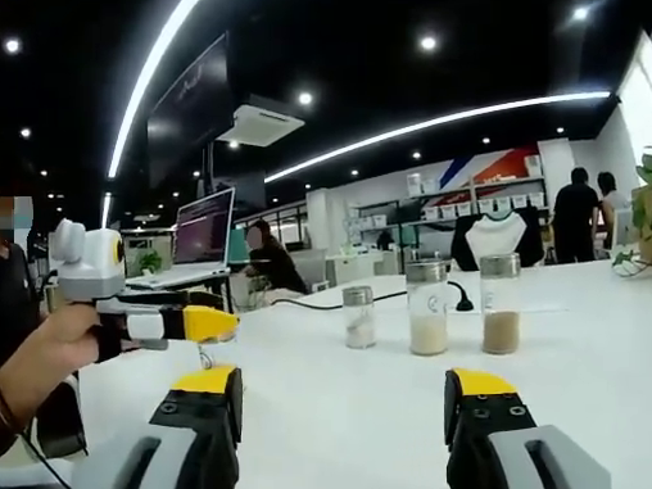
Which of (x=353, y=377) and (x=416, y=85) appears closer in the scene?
(x=353, y=377)

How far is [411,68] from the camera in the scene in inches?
102.67

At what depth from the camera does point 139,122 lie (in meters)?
2.752

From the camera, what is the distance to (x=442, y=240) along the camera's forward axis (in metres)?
4.545

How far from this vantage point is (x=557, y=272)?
25.16 inches

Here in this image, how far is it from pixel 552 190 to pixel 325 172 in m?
4.477

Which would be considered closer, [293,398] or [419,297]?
[293,398]

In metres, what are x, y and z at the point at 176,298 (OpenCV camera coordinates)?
(-0.155, 0.054, 0.247)

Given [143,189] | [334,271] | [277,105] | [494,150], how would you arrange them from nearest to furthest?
[277,105]
[334,271]
[494,150]
[143,189]

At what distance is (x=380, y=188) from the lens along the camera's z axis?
5536mm

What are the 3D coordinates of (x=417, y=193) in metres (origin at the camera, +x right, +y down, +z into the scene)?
(1.810, -1.030, 5.115)

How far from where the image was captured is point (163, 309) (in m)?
0.194

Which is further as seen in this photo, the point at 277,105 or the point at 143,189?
the point at 143,189

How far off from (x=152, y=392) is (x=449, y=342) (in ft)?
1.347

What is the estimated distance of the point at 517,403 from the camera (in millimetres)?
63

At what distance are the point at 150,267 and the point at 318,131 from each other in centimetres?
321.0

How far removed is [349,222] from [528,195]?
11.749 ft

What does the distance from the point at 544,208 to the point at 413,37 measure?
3421mm

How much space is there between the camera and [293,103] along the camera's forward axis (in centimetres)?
323.8

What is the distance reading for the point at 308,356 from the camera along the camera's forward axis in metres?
0.372

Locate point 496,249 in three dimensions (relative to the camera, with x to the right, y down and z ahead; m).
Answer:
(0.735, 0.019, 1.013)

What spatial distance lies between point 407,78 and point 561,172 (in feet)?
10.272

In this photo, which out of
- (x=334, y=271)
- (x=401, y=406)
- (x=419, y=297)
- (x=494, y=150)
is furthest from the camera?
(x=494, y=150)
